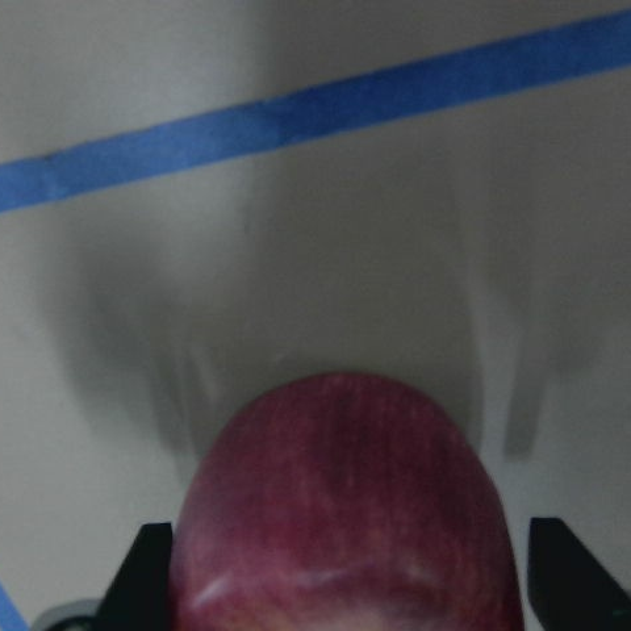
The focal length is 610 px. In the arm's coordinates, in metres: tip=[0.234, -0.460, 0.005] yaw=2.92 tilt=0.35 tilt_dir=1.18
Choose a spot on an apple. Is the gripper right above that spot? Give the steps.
Apple: at (342, 512)
Going straight down, the gripper lands at: (347, 514)
Gap right in the image ≈ -0.003 m
Gap up in the image ≈ 0.039 m
Image right, in the arm's axes = (cos(yaw), sin(yaw)) = (cos(2.92), sin(2.92)) = (-0.976, 0.220)
Image up, in the arm's axes = (-sin(yaw), cos(yaw)) = (-0.220, -0.976)
Move = gap right × image right + gap up × image up = -0.003 × (-0.976, 0.220) + 0.039 × (-0.220, -0.976) = (-0.006, -0.039) m
New position = tip + move = (0.234, -0.460) + (-0.006, -0.039) = (0.228, -0.499) m
Length of the move = √((-0.006)² + (-0.039)²) = 0.039 m
Lined up (within 0.02 m)? 0.039 ≥ 0.02, so no
